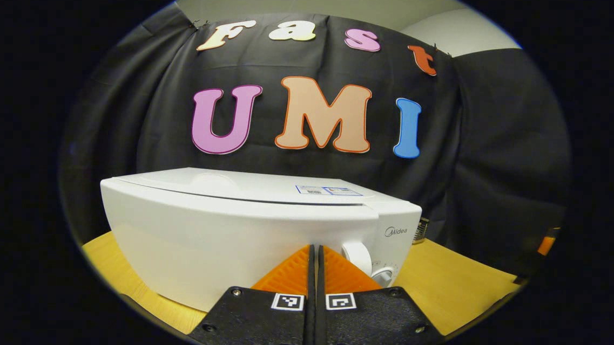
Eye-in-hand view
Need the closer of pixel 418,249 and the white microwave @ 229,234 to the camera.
The white microwave @ 229,234.

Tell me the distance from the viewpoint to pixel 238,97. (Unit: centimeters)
About 54.9 cm.

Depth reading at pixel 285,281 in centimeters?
About 8.8 cm.

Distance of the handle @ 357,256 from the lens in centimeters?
About 12.7 cm.

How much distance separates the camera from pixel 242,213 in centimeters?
About 12.9 cm.

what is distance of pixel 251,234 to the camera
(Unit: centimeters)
About 13.0 cm.

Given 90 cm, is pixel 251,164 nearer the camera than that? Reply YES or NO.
YES.

